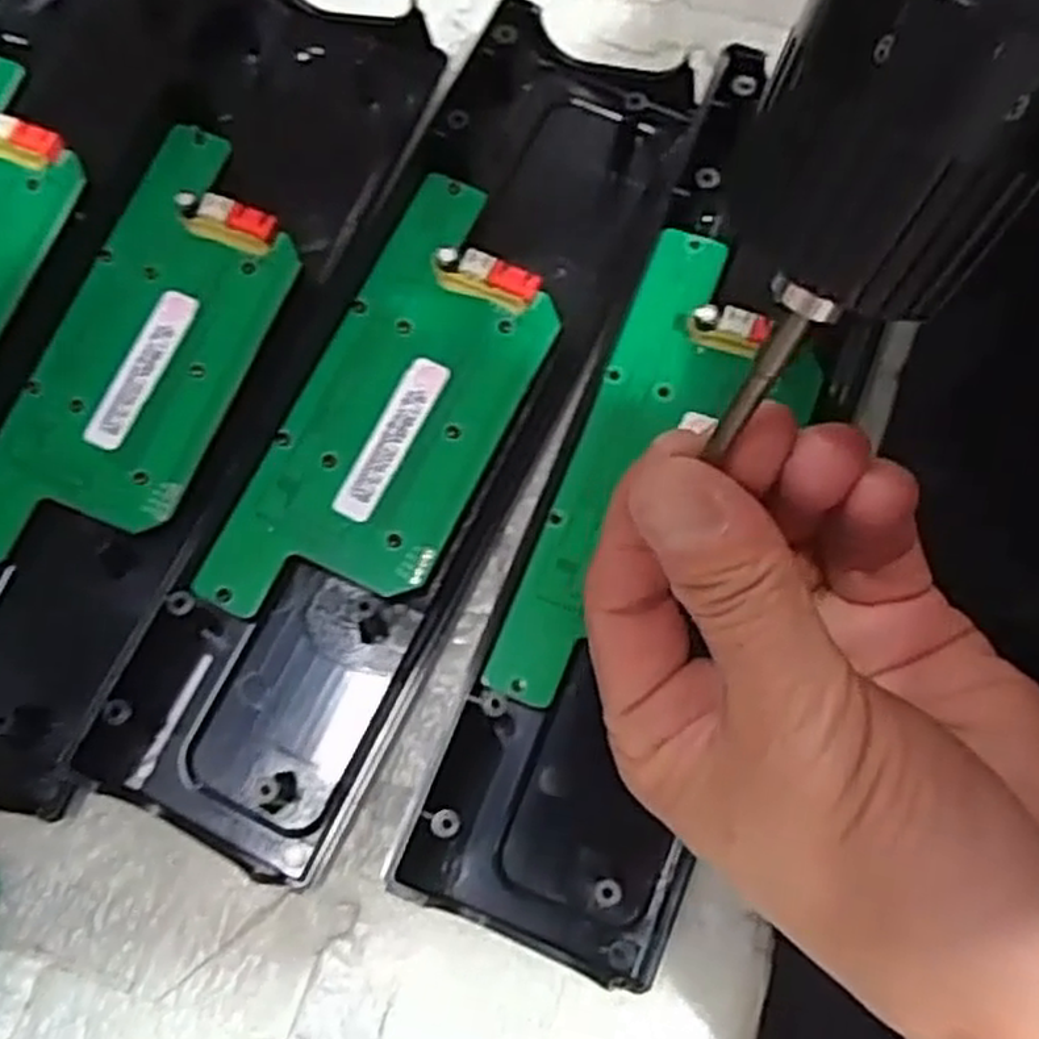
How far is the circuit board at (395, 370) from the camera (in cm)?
24.9
